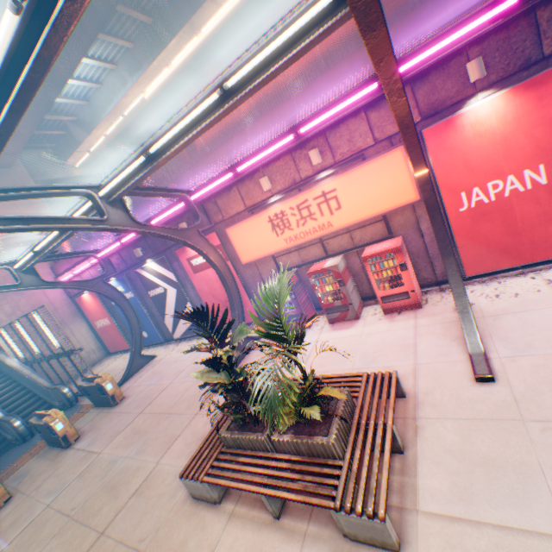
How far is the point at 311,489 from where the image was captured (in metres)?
3.97

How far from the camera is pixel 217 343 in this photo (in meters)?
5.61

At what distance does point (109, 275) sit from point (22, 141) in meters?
10.1

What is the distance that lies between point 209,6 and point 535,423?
60.1 feet

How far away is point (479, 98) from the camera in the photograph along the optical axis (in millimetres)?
6605

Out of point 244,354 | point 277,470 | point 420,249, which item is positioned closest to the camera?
point 277,470

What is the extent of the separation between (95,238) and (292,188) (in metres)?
12.0

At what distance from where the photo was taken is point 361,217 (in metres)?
8.55

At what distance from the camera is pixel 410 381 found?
5801 millimetres

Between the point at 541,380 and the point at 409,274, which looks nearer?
the point at 541,380

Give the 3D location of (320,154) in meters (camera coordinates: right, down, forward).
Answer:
(1.38, -3.75, 8.55)

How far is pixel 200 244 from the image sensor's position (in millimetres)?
9836

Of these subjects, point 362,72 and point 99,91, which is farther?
point 99,91

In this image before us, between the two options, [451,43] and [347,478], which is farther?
[451,43]

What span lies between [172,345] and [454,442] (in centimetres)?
1412

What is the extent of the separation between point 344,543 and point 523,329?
5.32 m

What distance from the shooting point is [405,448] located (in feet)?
15.0

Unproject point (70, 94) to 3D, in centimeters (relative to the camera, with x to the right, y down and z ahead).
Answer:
(-1217, -1074, 1633)

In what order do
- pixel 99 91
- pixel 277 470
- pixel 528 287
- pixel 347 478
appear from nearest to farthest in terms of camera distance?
pixel 347 478 < pixel 277 470 < pixel 528 287 < pixel 99 91

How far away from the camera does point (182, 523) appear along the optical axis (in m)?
5.09

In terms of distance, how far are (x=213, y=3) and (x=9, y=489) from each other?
20544 mm

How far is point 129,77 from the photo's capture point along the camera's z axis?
1554 centimetres

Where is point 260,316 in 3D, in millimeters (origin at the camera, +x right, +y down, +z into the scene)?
(-706, 1774, 12211)
